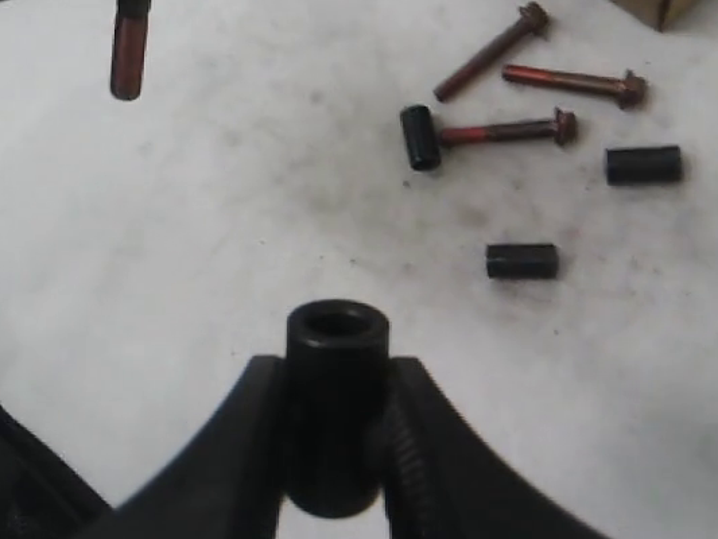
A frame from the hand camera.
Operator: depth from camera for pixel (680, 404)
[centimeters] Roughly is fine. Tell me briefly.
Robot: Along the camera's viewing axis, pixel (680, 404) is 32 cm out.
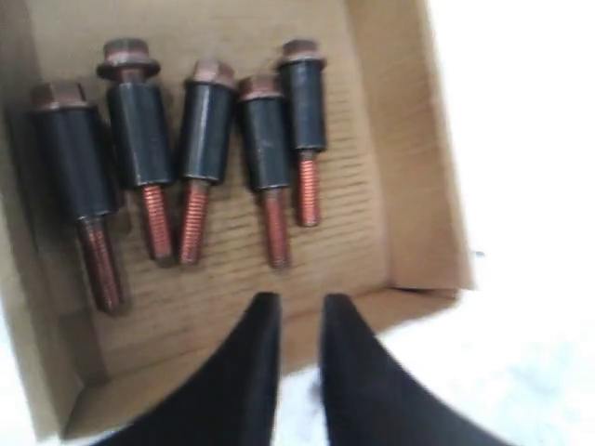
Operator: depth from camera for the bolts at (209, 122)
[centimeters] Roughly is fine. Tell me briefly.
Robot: Along the camera's viewing axis, the bolts at (209, 122) is 19 cm out.
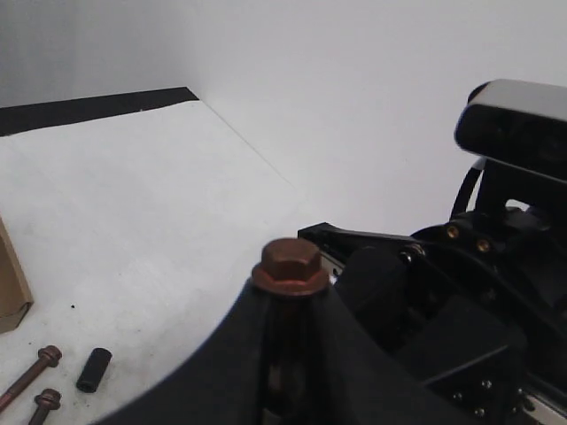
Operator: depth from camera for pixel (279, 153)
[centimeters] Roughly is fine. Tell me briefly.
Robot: Along the camera's viewing axis, pixel (279, 153) is 80 cm out.
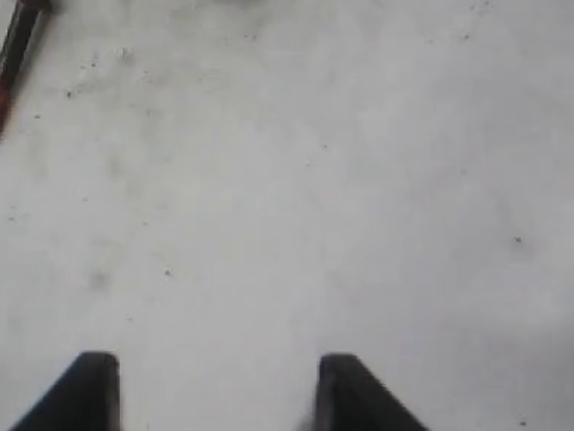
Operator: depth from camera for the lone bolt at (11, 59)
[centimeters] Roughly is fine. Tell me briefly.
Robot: Along the camera's viewing axis, the lone bolt at (11, 59) is 31 cm out.
